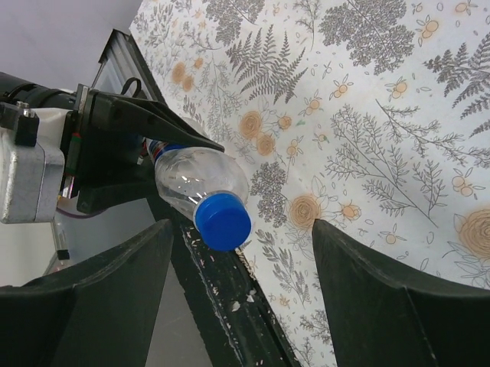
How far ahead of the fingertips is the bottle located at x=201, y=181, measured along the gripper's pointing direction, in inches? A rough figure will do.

2 inches

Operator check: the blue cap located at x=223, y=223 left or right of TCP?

left

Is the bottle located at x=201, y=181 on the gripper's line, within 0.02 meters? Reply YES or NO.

NO

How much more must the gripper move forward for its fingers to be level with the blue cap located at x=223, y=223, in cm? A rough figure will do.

1 centimeter

